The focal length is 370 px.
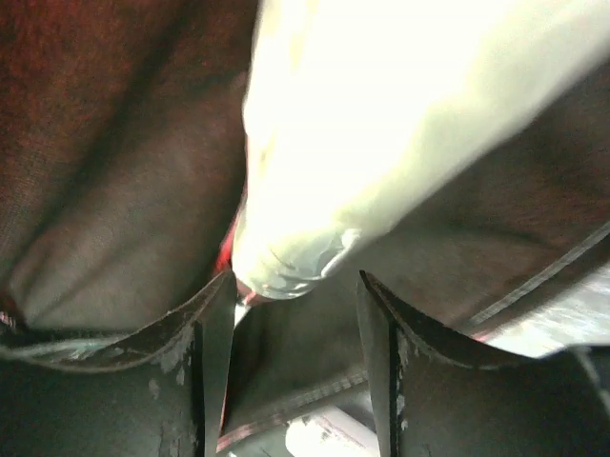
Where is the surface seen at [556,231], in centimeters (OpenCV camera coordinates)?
(13.6, 0.1, 19.8)

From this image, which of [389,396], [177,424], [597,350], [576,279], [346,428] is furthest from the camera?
[346,428]

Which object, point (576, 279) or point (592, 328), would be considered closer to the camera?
point (576, 279)

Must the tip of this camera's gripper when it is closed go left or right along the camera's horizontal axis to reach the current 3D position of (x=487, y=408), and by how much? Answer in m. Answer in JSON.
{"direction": "right", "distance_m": 0.028}

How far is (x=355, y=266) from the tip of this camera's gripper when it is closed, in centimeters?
10.9

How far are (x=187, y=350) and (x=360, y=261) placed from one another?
0.181 m

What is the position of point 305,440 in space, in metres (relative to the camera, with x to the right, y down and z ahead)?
(0.002, 0.232, 0.407)

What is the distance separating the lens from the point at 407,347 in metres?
0.082

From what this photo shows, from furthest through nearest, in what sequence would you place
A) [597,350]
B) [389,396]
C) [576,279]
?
[576,279]
[389,396]
[597,350]

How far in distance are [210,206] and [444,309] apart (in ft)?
0.478

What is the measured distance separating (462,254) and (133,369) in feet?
0.658

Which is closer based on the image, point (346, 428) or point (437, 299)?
point (437, 299)

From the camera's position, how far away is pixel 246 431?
243 mm

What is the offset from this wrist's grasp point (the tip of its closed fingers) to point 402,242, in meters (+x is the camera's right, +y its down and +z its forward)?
(0.066, -0.012, 0.090)

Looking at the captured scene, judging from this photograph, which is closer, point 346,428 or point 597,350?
point 597,350

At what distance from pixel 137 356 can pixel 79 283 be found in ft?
0.531

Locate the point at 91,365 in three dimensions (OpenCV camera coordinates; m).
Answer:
(-0.036, 0.023, 0.062)

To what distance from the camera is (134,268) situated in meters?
0.209

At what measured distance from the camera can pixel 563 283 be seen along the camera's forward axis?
0.189 meters

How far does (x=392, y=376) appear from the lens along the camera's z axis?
0.096 metres

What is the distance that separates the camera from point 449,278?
218 mm

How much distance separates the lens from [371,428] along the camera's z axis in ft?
1.296

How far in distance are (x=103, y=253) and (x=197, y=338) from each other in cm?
13.7

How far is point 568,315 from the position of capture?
27.2 centimetres

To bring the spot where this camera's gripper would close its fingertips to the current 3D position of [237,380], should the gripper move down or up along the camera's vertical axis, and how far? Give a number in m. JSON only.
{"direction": "down", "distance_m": 0.090}

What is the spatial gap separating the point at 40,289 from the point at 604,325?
0.361 metres

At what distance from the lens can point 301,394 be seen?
0.234m
